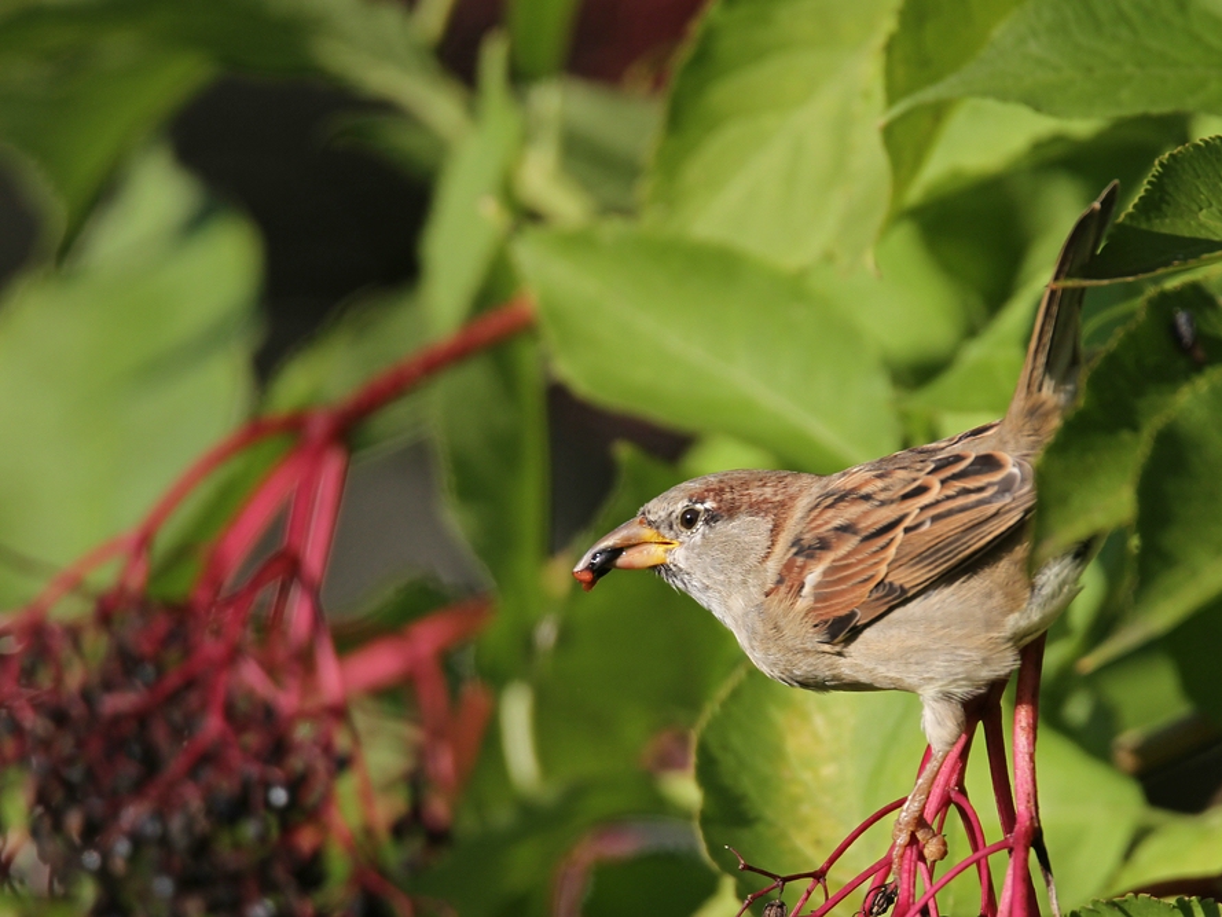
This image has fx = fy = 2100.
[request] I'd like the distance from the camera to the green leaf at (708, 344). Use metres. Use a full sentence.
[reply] In camera coordinates, the green leaf at (708, 344) has a depth of 0.462 m.
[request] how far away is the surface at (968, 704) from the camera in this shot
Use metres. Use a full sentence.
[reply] The depth of the surface at (968, 704) is 0.347 m.
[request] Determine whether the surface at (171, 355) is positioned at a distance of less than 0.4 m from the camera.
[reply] no
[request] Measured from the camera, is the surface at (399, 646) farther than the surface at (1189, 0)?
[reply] yes
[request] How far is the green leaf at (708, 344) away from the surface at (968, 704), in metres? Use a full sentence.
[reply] The direct distance between the green leaf at (708, 344) and the surface at (968, 704) works out to 0.139 m.
